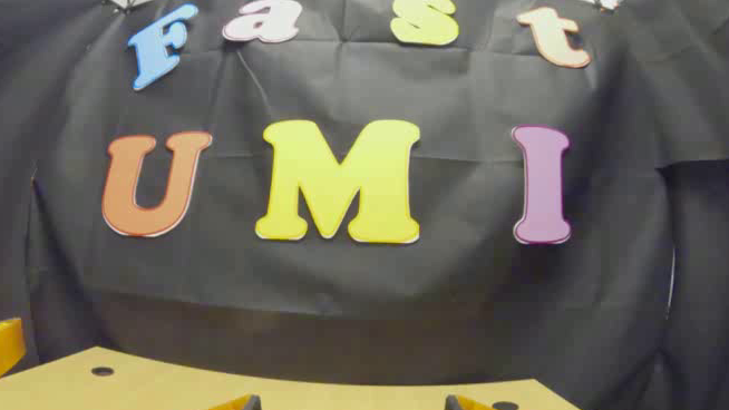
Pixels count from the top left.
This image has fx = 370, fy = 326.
[request] Range to the spot at pixel (563, 355)? Give it in centimetres. Reply in plain English.
[reply] Estimated at 68.6 cm.
[request] Range to the spot at pixel (521, 177)? Give it in centimetres. Reply in plain English.
[reply] Estimated at 76.8 cm.
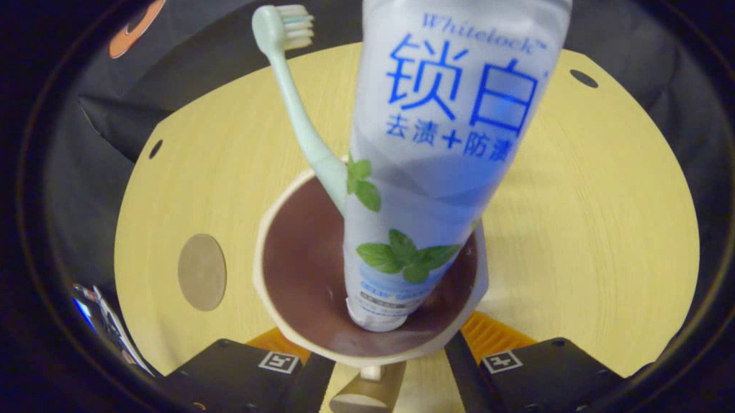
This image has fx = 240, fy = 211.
[request] Range to the round brown coaster located at (202, 272)? Give it in centimetres. Reply in plain English.
[reply] Estimated at 19.7 cm.
[request] Range to the spot at pixel (255, 51)? Give it in centimetres. Reply in plain English.
[reply] Estimated at 29.5 cm.
